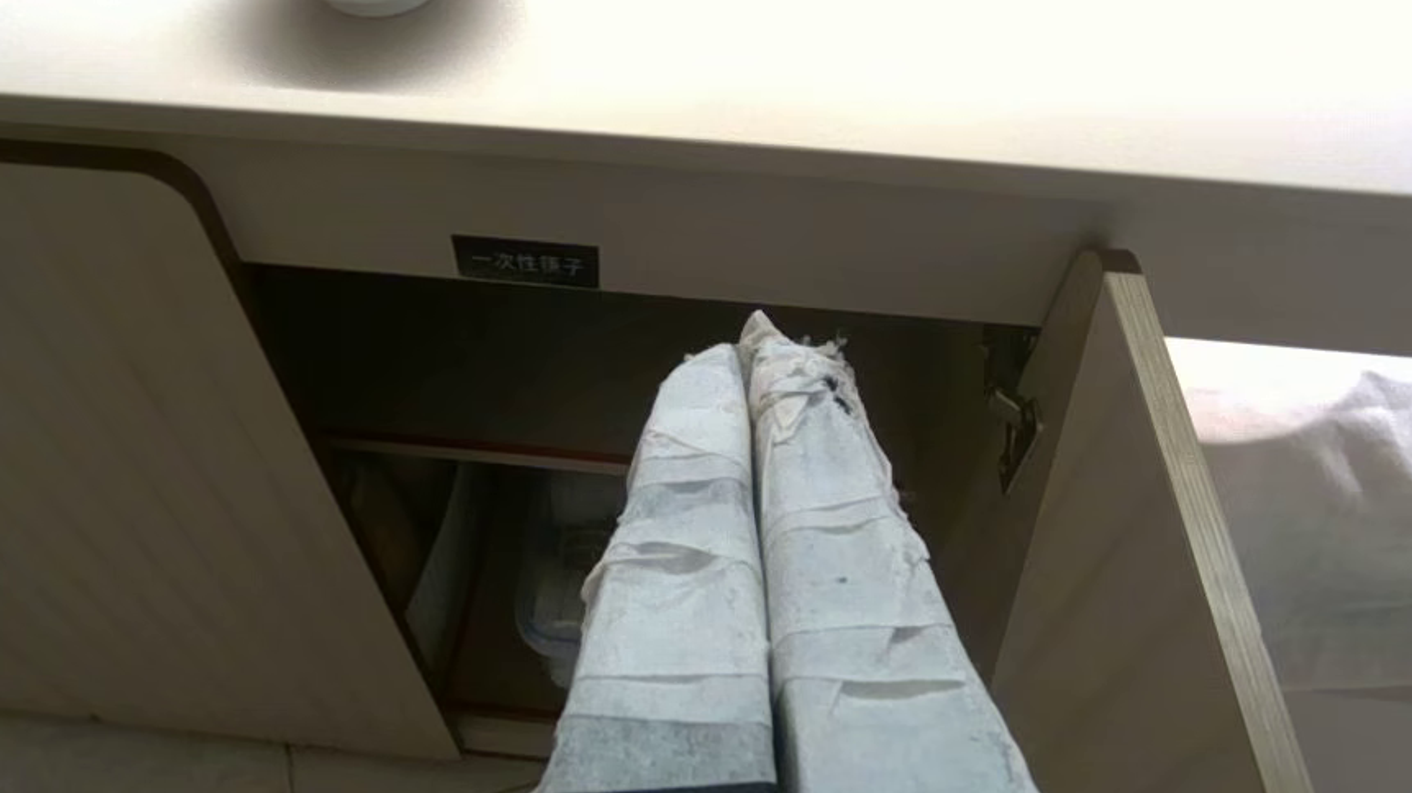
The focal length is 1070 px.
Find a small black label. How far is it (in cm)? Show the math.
Pixel: (527, 261)
Opposite edges: (455, 256), (599, 267)
Size in the image = sqrt((599 - 455)^2 + (267 - 256)^2) = 144 px
Actual size ≈ 6.9 cm
Depth = focal length * actual size / size in the image = 1070 * 6.9 / 144 = 51.3 cm
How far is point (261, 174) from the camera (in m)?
0.468
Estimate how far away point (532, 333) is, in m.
0.913
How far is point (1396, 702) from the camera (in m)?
0.857
